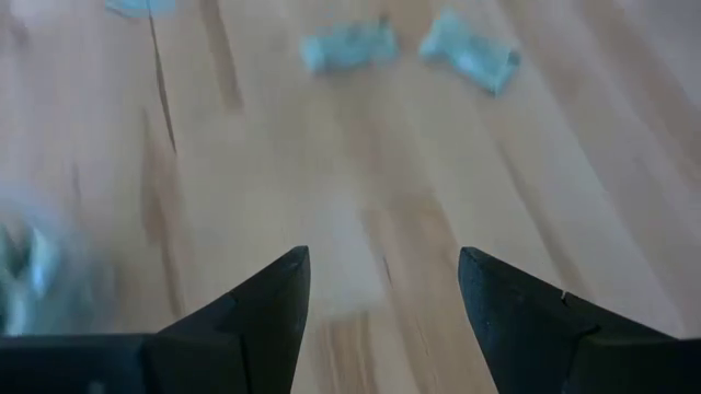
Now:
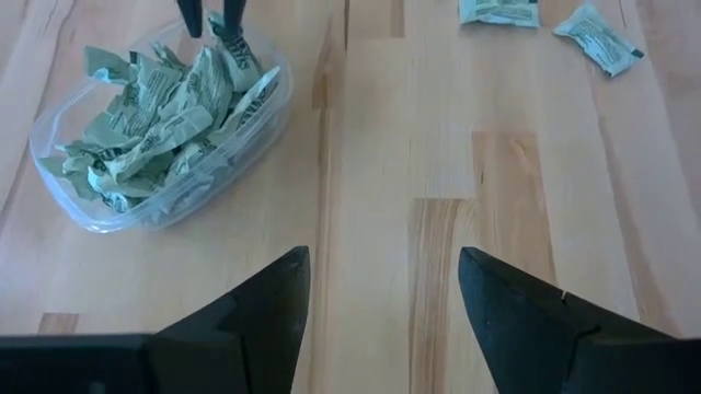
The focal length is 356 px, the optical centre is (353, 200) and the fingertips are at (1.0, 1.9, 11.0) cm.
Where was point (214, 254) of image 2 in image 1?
out of view
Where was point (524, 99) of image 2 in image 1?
[409, 149]
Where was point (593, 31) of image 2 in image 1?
[459, 43]
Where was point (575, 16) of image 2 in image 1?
[435, 32]
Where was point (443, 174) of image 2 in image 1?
[338, 278]
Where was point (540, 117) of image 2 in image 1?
[432, 167]
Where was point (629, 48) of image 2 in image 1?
[503, 55]
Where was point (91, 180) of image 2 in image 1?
out of view
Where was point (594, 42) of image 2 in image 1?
[464, 56]
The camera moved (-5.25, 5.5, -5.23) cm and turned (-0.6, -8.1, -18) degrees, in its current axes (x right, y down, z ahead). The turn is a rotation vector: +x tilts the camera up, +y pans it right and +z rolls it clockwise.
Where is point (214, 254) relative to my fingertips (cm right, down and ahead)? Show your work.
In image 1: out of view, so can't triangulate
Depth ≈ 21.9 cm
Right of the camera = (x - centre x) · depth / focal length = (214 - 353) · 21.9 / 356 = -8.6 cm
Down from the camera = (y - centre y) · depth / focal length = (254 - 200) · 21.9 / 356 = 3.3 cm
Offset = (right, down, depth) - fingertips = (-8.6, 3.3, 21.9) - (1.0, 1.9, 11.0) = (-9.6, 1.4, 10.9) cm
Between the fingers? no
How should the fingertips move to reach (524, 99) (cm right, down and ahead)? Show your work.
In image 1: (409, 149)
Lens distortion: small
Corrected for the turn = (409, 149) rotated by (0.6, 8.1, 18) degrees = (476, 172)
Disparity in y = 172 - 99 = 73 px
Pixels from centre = 172 - 200 = -28 px
Depth = (focal length · move down - pixels from centre · move ahead) / disparity = (356 · 5.5 - (-28) · (-5.23)) / 73 = (1958 - 146.44) / 73 = 1811.56 / 73 = 24.8 cm
Right of the camera = (x - centre x) · depth / focal length = (524 - 353) · 24.8 / 356 = 11.9 cm
Down from the camera = (y - centre y) · depth / focal length = (99 - 200) · 24.8 / 356 = -7.0 cm
Offset = (right, down, depth) - fingertips = (11.9, -7.0, 24.8) - (1.0, 1.9, 11.0) = (10.9, -8.9, 13.8) cm
Between the fingers? no
